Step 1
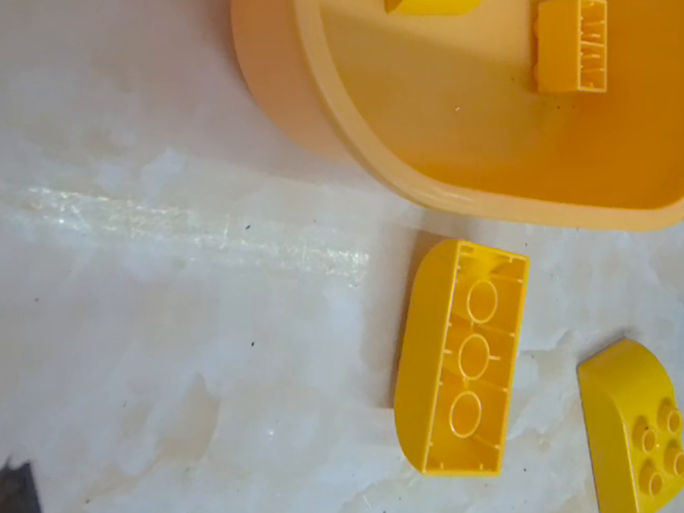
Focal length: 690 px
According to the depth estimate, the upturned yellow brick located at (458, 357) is 222 mm from the camera.
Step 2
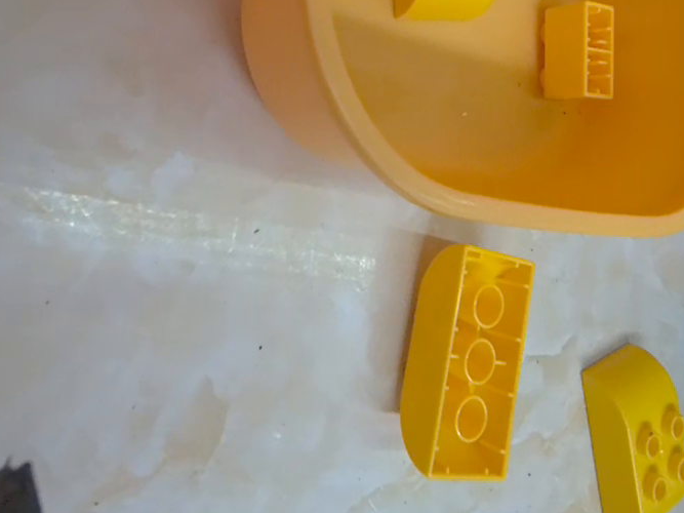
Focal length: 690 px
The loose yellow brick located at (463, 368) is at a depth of 222 mm.
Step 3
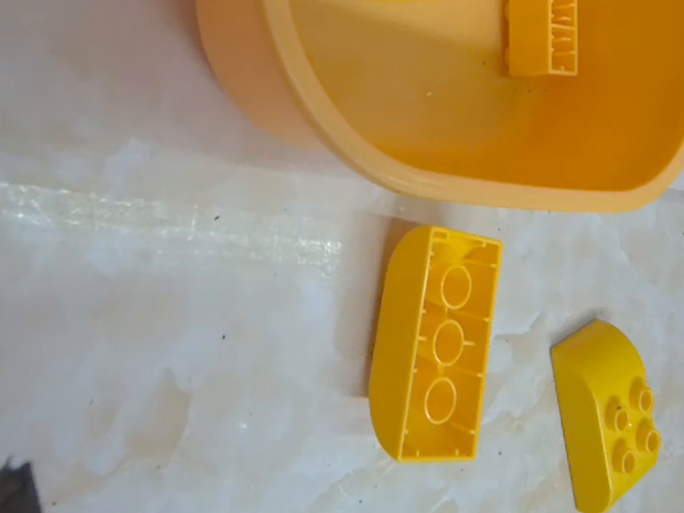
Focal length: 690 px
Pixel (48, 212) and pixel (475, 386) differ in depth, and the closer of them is pixel (48, 212).
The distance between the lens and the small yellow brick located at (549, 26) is 228 mm.
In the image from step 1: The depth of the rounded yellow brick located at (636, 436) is 272 mm.
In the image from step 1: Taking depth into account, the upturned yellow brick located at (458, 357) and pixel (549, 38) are 110 mm apart.
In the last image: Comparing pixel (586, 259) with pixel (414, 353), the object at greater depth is pixel (586, 259).
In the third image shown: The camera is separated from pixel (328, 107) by 136 mm.
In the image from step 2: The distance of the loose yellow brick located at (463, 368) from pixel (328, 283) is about 48 mm.
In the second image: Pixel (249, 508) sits 214 mm from the camera.
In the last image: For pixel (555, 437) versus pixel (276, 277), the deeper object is pixel (555, 437).
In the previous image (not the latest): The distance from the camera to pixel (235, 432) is 208 mm.
